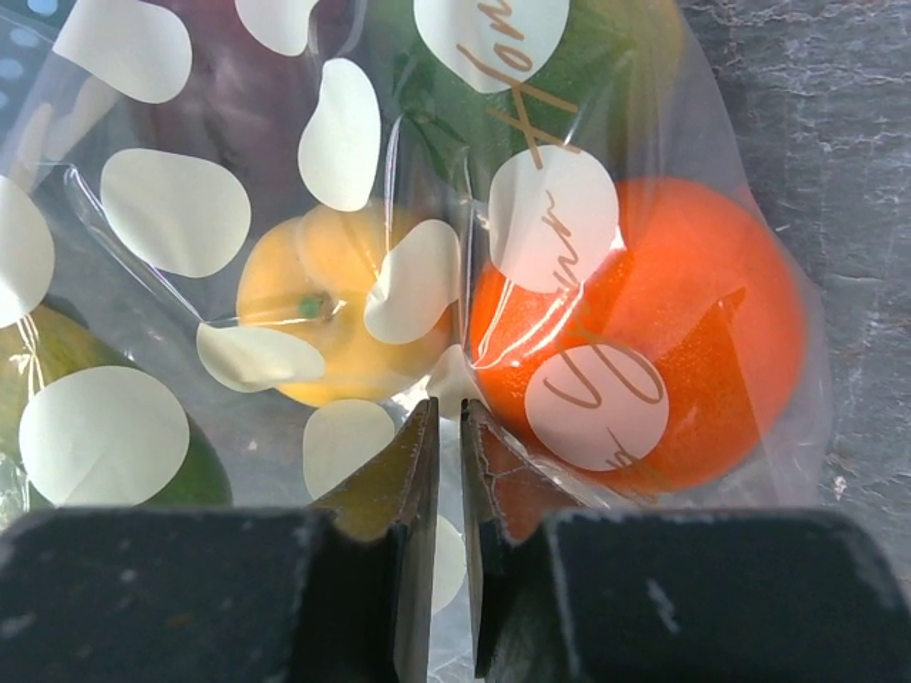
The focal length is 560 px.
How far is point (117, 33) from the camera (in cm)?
13.2
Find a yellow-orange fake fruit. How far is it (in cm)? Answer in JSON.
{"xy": [311, 271], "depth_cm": 13.2}
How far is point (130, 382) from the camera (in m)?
0.132
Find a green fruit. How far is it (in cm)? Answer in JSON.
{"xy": [49, 347], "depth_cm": 12.8}
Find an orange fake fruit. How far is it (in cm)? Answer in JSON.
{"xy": [649, 373], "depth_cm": 11.7}
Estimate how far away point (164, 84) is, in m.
0.133
